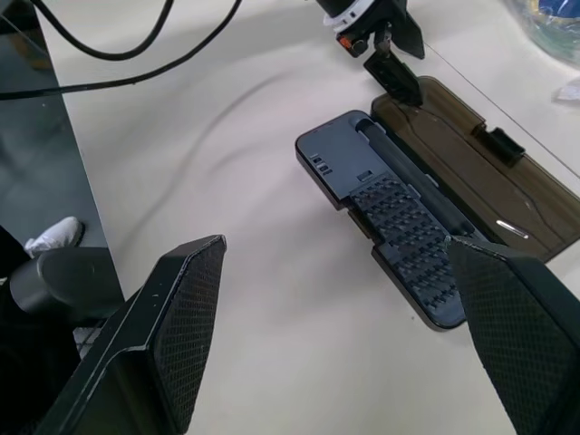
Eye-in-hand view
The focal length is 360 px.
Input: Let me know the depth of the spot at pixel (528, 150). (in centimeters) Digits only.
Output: 33
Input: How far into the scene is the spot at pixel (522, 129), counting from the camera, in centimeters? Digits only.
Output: 34
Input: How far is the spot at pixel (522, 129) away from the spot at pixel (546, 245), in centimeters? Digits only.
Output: 13
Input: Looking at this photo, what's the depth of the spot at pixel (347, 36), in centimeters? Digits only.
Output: 34
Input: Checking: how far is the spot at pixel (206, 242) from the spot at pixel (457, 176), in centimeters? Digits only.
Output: 28
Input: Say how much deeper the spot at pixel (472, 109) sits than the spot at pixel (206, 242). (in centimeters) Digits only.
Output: 27
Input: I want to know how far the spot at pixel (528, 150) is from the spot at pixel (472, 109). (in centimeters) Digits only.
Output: 7
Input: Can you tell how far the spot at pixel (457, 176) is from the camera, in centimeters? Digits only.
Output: 31
